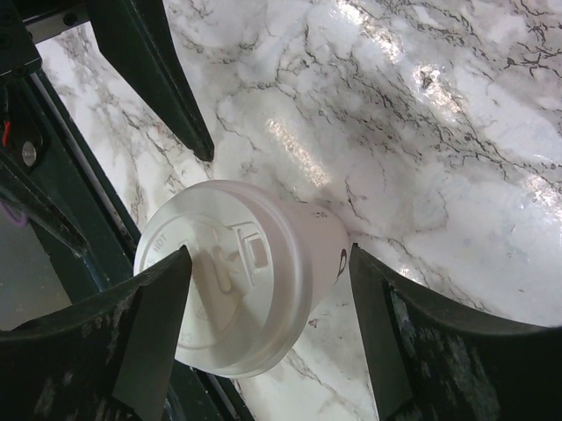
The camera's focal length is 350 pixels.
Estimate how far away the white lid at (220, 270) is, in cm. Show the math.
Actual size ≈ 8.3 cm
Endpoints: (182, 192), (268, 368)
Apparent size = sqrt((268 - 182)^2 + (368 - 192)^2) = 196 px
Depth = focal length * actual size / apparent size = 350 * 8.3 / 196 = 14.8 cm
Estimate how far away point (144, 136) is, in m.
0.33
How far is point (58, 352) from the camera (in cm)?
6.2
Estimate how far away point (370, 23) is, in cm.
22.0
